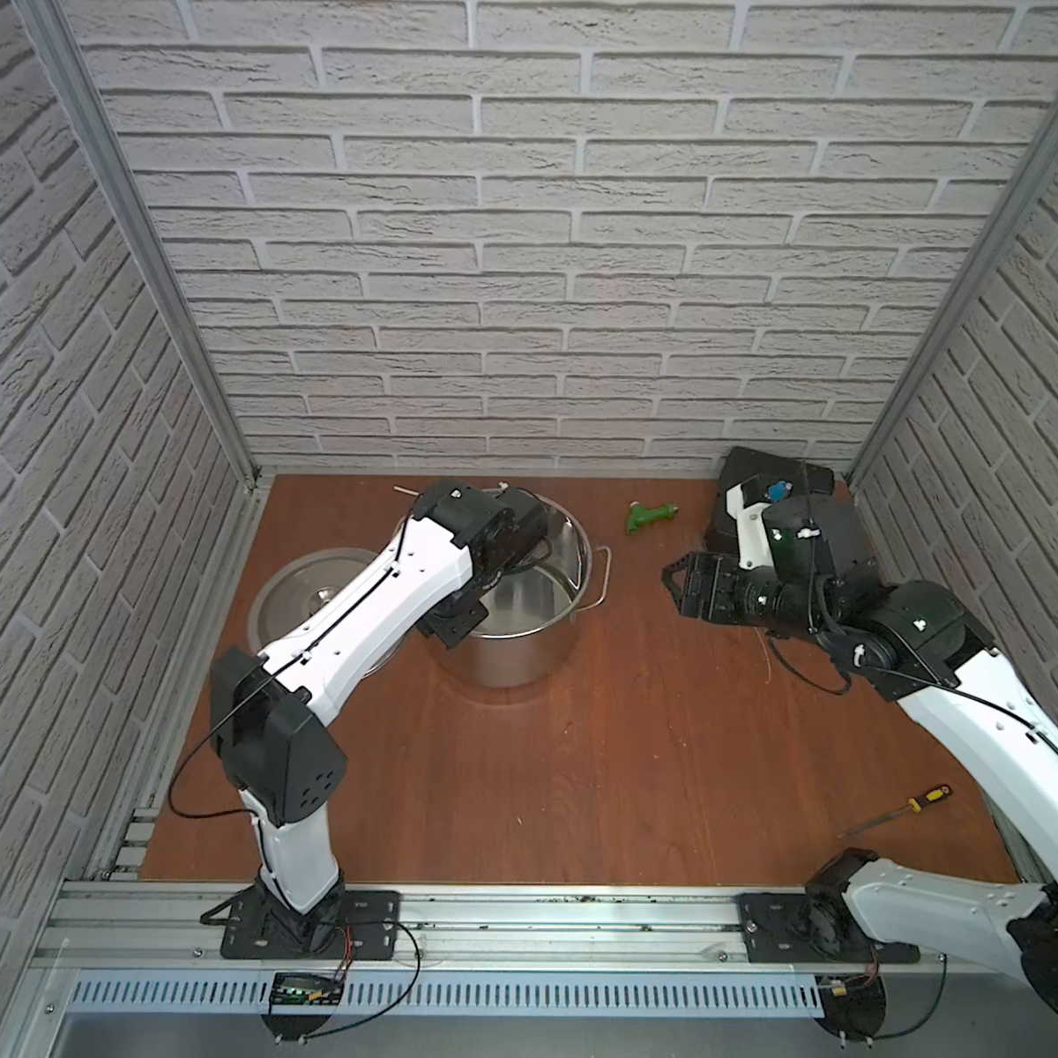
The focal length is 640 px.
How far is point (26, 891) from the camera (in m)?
0.720
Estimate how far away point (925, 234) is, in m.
0.912
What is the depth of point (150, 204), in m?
0.885
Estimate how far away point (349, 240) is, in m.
0.922
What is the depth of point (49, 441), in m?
0.737
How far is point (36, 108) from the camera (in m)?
0.721
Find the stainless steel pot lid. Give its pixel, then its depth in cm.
(296, 592), 103.4 cm
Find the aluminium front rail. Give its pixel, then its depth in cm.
(477, 931), 77.0 cm
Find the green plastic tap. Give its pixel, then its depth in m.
(638, 515), 1.155 m
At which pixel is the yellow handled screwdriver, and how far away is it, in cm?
(912, 807), 84.5 cm
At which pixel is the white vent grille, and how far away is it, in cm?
(233, 994), 71.3 cm
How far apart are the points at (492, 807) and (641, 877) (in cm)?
20.6
